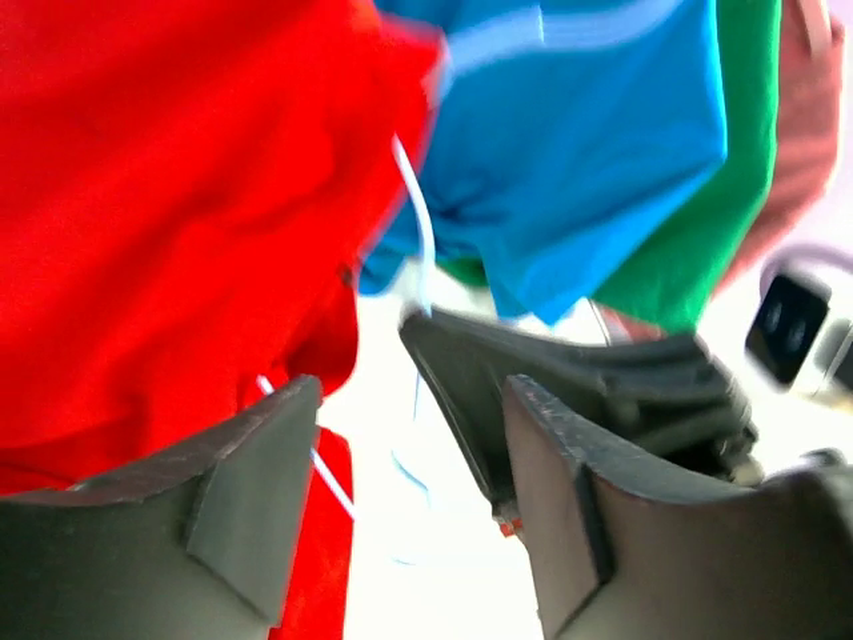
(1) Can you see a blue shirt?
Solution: yep
